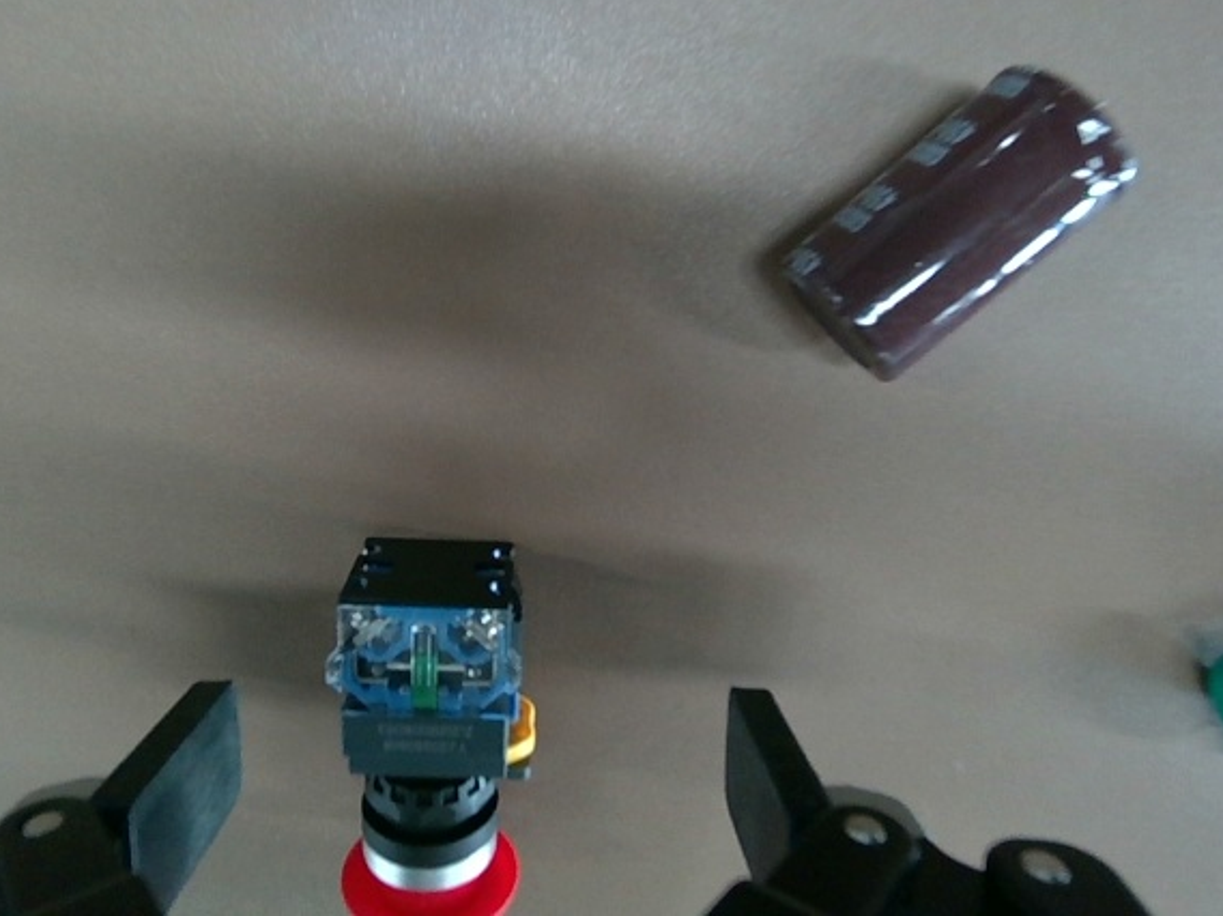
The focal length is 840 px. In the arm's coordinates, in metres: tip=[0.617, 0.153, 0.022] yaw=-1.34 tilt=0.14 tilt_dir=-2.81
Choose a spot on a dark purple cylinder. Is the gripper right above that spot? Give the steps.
Dark purple cylinder: at (1028, 158)
Going straight down, the gripper lands at: (490, 706)
Gap right in the picture ≈ 0.092 m
Gap up in the picture ≈ 0.103 m
Picture right, in the arm's axes = (cos(yaw), sin(yaw)) = (cos(-1.34), sin(-1.34)) = (0.229, -0.973)
Picture up, in the arm's axes = (-sin(yaw), cos(yaw)) = (0.973, 0.229)
Move = gap right · picture right + gap up · picture up = 0.092 · (0.229, -0.973) + 0.103 · (0.973, 0.229) = (0.121, -0.066) m
New position = tip + move = (0.617, 0.153) + (0.121, -0.066) = (0.738, 0.087) m
Distance to move = √(0.121² + (-0.066)²) = 0.138 m
Lined up (within 0.02 m)? 0.138 ≥ 0.02, so no
